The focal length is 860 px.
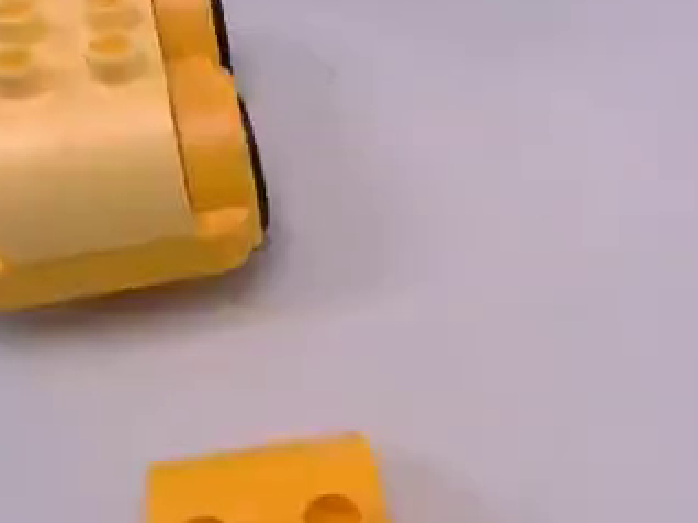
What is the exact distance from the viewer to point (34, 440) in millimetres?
144

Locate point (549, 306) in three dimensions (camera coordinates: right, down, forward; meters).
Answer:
(0.038, 0.009, 0.164)

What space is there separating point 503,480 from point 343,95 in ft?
0.354

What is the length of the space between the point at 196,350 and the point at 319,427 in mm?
28

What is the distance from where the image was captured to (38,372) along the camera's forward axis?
15.4 centimetres

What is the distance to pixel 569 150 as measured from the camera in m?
0.197

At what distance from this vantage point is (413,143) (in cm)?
19.8

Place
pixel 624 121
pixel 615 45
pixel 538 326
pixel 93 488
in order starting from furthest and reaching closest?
pixel 615 45
pixel 624 121
pixel 538 326
pixel 93 488

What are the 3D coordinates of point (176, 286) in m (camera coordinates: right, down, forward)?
(-0.034, 0.005, 0.168)

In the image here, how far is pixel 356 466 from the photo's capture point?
11.5cm

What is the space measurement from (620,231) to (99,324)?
10.6 centimetres

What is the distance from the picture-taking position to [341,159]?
195mm

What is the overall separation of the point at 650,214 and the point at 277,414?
0.298ft

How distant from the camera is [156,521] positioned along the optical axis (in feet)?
0.356

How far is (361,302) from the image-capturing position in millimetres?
165

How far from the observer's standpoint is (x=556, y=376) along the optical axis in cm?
15.3

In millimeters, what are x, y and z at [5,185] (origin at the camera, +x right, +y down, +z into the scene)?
(-55, -12, 140)

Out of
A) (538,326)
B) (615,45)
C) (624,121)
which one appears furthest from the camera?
(615,45)

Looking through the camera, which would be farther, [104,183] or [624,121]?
[624,121]

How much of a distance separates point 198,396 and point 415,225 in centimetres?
5.9

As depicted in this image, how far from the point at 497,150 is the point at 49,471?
11.7 cm

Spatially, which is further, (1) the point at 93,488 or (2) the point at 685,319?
(2) the point at 685,319
